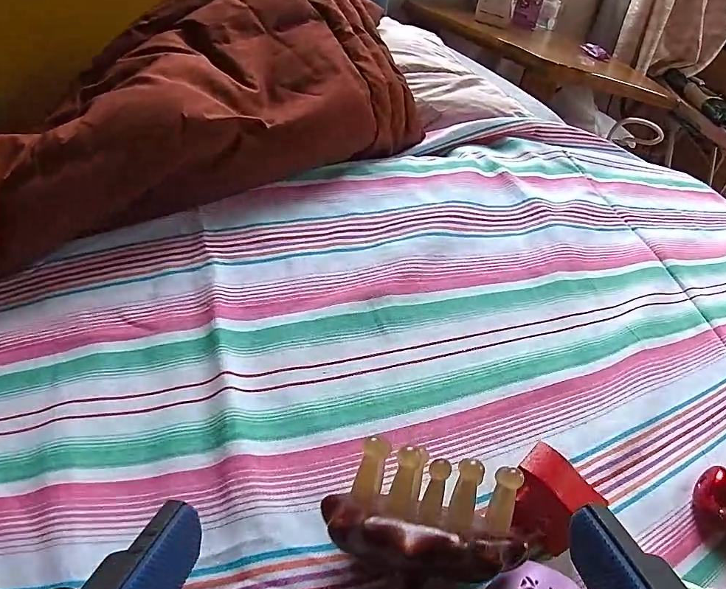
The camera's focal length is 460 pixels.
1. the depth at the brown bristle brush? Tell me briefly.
Measured from the camera, the brown bristle brush is 100 millimetres away.
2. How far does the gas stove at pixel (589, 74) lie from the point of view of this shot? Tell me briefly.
I can't see the gas stove here.
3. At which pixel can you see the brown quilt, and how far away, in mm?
(130, 101), 227 millimetres
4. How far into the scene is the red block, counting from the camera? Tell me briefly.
The estimated depth of the red block from the camera is 135 millimetres.
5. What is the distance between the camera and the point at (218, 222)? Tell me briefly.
The distance from the camera to the point at (218, 222) is 258 millimetres.
